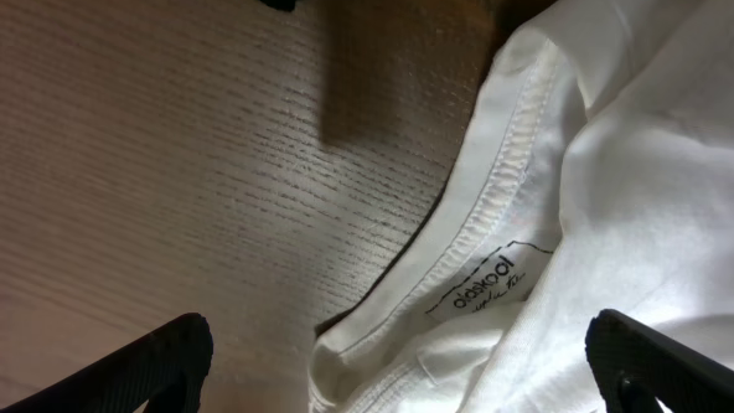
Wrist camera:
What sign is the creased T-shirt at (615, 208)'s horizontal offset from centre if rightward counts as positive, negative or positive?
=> positive
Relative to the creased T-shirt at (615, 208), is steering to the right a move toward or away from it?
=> toward
